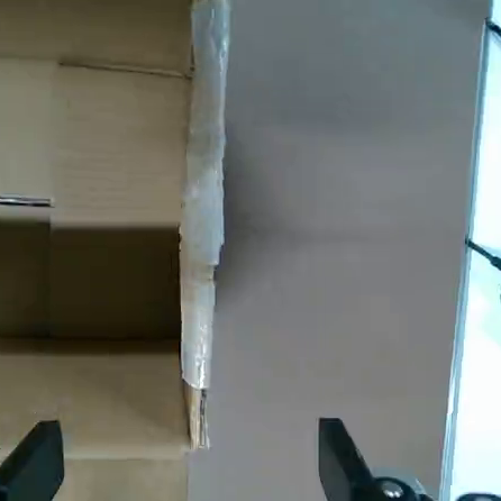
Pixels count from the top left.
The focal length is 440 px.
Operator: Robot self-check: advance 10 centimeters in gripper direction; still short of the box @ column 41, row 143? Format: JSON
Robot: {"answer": true}
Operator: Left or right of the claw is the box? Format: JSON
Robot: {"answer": "left"}
